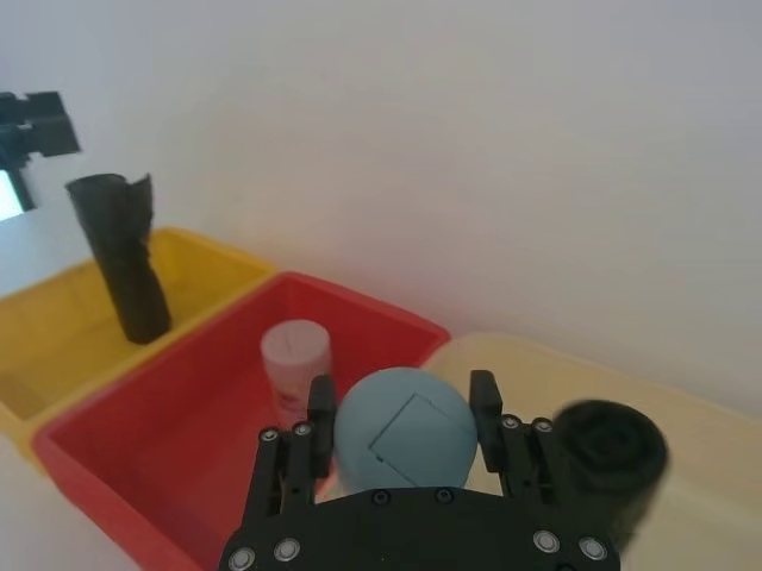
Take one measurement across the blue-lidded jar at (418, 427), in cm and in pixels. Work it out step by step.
Physical size ≈ 4.7 cm
Endpoints: (333, 432), (475, 425)
Size in the image = √((475 − 333)² + (432 − 425)²) = 142 px
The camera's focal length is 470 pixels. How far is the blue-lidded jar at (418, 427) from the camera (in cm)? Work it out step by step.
Depth = focal length × physical size ÷ size in the image = 470 × 4.7 ÷ 142 = 15.6 cm
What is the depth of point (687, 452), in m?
0.32
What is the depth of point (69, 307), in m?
0.45
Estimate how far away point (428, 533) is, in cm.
10.2
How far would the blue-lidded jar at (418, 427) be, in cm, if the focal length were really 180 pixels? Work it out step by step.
Depth = focal length × physical size ÷ size in the image = 180 × 4.7 ÷ 142 = 6.0 cm
